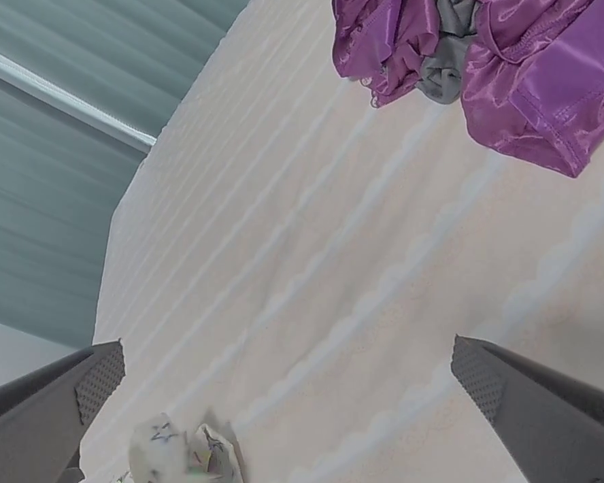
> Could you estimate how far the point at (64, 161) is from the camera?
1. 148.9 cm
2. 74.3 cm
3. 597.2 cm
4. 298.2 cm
1. 148.9 cm
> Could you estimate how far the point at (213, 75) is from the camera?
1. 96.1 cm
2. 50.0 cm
1. 96.1 cm
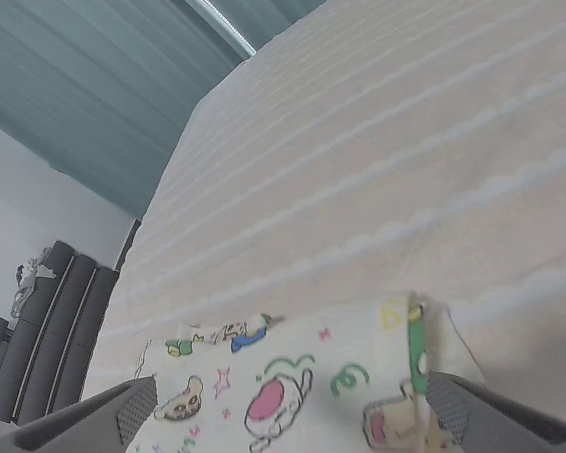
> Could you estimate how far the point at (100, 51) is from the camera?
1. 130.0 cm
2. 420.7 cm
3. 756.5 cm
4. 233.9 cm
1. 130.0 cm
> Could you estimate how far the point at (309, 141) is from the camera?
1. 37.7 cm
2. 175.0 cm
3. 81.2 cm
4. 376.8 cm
1. 37.7 cm
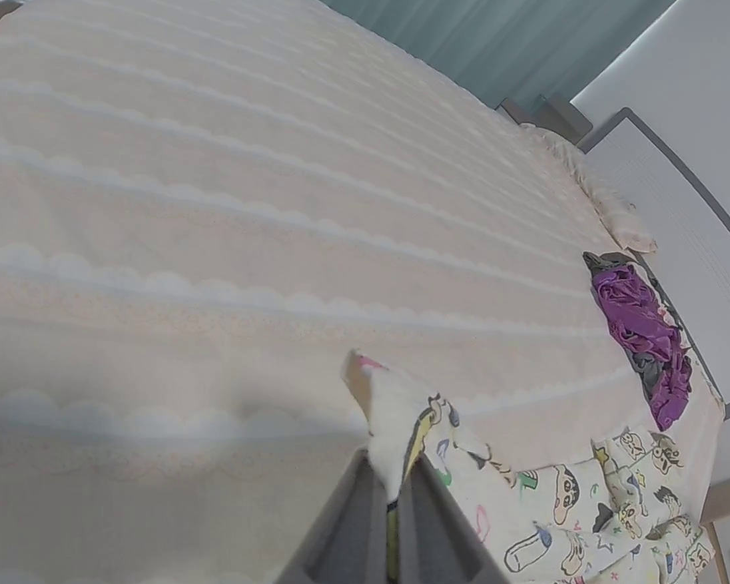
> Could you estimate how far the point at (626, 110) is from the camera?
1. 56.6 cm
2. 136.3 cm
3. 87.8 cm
2. 136.3 cm
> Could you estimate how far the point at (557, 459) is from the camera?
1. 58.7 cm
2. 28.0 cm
2. 28.0 cm
